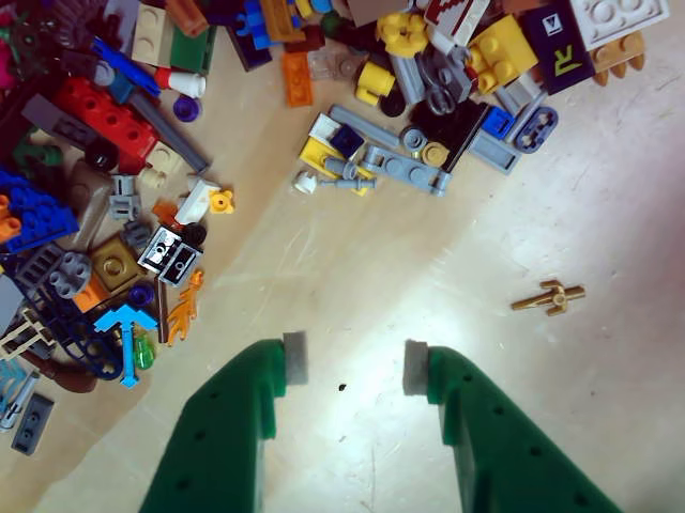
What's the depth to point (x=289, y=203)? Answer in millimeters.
About 138 millimeters

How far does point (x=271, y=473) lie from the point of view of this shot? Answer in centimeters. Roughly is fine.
About 17 centimeters

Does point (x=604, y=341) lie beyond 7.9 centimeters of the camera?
Yes

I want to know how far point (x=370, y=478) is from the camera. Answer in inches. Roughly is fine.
About 6 inches

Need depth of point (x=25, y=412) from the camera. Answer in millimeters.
About 165 millimeters

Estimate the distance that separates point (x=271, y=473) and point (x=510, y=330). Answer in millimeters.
About 121 millimeters

